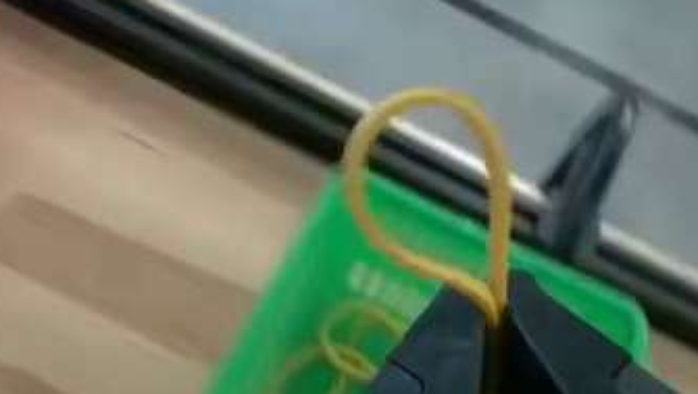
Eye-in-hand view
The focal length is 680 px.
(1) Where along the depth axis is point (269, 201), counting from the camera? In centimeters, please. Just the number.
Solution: 27.3
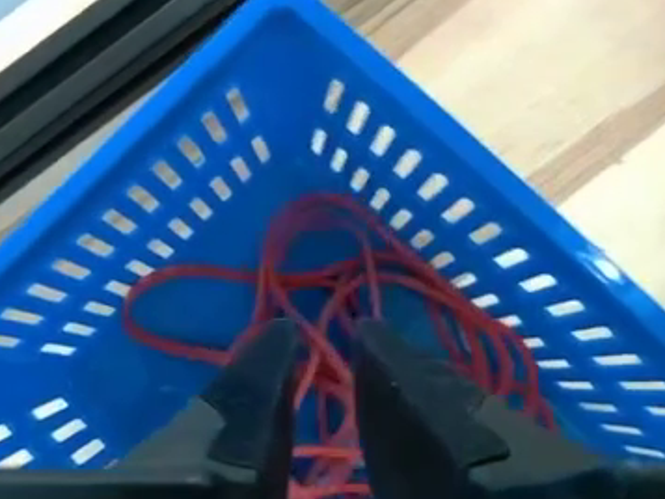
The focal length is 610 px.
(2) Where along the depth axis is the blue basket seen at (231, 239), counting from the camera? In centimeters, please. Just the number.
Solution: 15.2
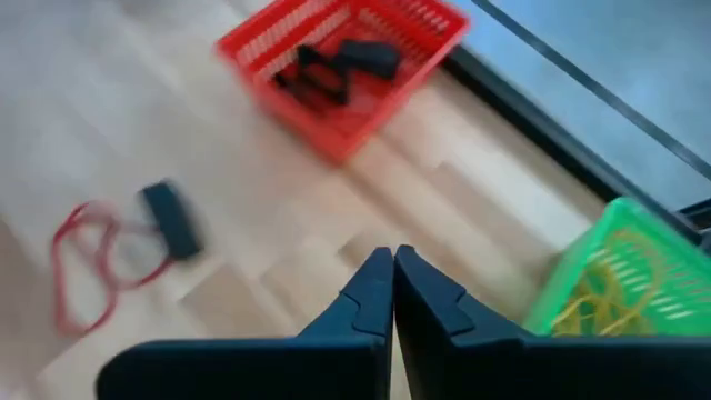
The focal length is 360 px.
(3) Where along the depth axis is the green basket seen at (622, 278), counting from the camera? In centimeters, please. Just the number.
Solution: 25.1
